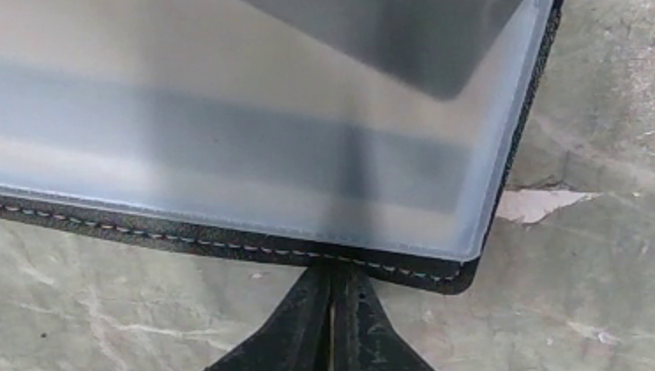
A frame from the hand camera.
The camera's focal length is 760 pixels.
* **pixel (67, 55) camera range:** 124 mm
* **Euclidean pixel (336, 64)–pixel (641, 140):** 56 mm
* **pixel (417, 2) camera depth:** 117 mm
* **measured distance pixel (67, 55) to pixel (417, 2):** 56 mm
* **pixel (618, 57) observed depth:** 124 mm
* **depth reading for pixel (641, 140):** 131 mm
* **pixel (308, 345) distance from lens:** 101 mm
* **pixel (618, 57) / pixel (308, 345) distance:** 70 mm
